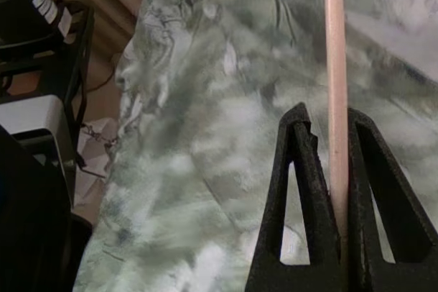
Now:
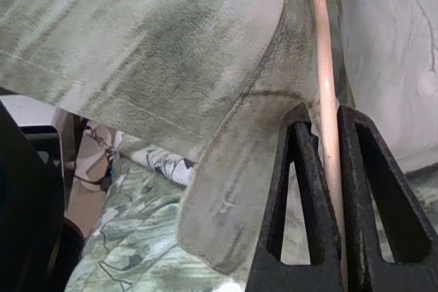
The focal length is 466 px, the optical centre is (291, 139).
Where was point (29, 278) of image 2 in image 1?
[44, 275]
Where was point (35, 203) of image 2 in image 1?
[39, 205]
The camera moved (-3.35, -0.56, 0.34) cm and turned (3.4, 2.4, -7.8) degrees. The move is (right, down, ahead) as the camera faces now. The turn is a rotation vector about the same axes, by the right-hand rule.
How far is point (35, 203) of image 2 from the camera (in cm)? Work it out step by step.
Match in image 1: (39, 205)
Lens distortion: small
With the camera's turn undone = (39, 205) rotated by (-3.4, -2.4, 7.8) degrees = (2, 198)
Disparity in x = 2 - 35 = -33 px
Pixels from centre = 2 - 291 = -289 px
Depth = (focal length × move right - pixels from centre × move ahead) / disparity = (466 × (-3.35) - (-289) × 0.34) / (-33) = (-1561.1 - (-98.26)) / (-33) = -1462.84 / (-33) = 44.3 cm
